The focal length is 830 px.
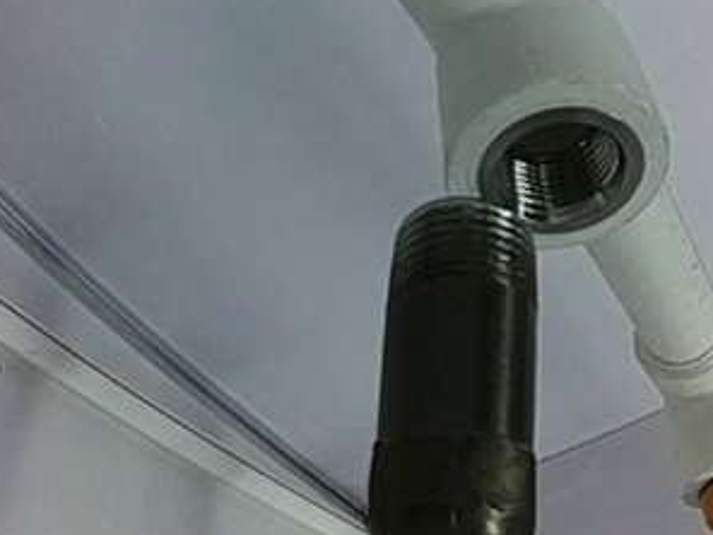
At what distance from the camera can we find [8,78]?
531 mm

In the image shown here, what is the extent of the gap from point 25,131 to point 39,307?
0.411 ft

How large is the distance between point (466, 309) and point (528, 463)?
0.066 ft

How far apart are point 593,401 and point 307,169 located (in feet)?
1.27

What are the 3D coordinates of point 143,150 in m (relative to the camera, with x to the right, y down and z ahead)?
(-0.152, -0.081, 0.575)

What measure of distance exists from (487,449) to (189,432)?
57.1 cm

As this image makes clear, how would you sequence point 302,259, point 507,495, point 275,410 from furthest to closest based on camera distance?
1. point 275,410
2. point 302,259
3. point 507,495

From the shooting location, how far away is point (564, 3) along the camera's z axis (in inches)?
5.58

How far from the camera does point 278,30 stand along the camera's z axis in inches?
20.36

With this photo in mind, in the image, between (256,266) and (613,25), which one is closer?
(613,25)

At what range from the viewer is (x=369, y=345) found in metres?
0.72

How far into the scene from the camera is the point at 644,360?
9.78 inches

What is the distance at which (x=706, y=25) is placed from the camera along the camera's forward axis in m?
0.51

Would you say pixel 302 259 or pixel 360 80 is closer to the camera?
pixel 360 80

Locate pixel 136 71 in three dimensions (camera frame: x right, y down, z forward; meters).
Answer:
(-0.149, -0.129, 0.533)

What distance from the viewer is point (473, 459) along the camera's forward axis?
9.0 centimetres

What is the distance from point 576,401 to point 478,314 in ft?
2.38

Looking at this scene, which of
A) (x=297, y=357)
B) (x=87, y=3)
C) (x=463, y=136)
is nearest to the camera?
(x=463, y=136)

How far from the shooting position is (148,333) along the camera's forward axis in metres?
0.68

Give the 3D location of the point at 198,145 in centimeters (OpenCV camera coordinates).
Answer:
(-11.2, -8.4, 57.5)

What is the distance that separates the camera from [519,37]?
13.7 centimetres

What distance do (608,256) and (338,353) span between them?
0.53 m

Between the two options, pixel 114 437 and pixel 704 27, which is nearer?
pixel 704 27
